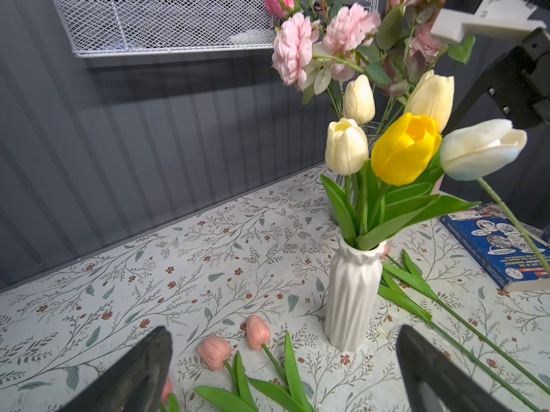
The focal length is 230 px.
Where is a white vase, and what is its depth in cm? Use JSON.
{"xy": [355, 266], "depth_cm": 25.5}
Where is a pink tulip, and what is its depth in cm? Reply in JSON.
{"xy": [213, 349], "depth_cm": 31.6}
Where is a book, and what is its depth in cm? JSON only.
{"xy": [482, 228], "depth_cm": 49.4}
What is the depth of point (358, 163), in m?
0.181
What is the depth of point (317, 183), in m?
0.727
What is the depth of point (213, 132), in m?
0.601
